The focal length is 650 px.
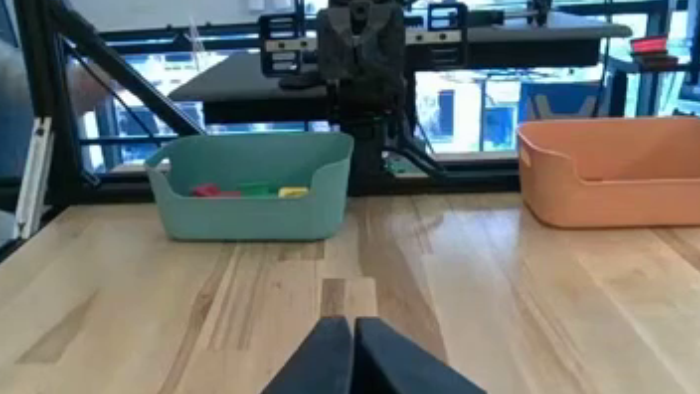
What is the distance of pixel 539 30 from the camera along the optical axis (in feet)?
3.569

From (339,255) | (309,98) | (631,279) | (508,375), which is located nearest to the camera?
(508,375)

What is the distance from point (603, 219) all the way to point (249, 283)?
13.45 inches

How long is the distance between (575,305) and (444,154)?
0.372 m

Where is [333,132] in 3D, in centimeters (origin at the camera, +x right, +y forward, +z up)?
(-2.0, 71.8, 7.0)

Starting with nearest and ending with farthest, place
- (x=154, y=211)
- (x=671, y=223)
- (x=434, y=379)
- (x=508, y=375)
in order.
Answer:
(x=434, y=379) → (x=508, y=375) → (x=671, y=223) → (x=154, y=211)

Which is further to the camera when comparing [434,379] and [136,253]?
[136,253]

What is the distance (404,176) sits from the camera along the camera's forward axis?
76.8 centimetres

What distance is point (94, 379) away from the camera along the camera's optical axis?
0.409m

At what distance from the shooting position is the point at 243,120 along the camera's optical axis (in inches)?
42.28

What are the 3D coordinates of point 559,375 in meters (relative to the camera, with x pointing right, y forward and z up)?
(0.130, 0.410, -0.112)

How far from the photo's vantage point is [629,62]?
237.4cm

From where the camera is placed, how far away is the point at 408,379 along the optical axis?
81mm

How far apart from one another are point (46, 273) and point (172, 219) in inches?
4.97

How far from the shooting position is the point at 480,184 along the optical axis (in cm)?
76.5

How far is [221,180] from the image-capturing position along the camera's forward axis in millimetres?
721

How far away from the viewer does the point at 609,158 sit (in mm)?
742

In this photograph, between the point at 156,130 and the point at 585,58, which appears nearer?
the point at 156,130

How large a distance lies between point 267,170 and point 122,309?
267 millimetres

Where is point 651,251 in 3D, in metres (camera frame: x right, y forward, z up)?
(0.264, 0.591, -0.049)

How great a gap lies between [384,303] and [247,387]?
14.6cm

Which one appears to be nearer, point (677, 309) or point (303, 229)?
point (677, 309)

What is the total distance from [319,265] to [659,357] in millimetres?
274
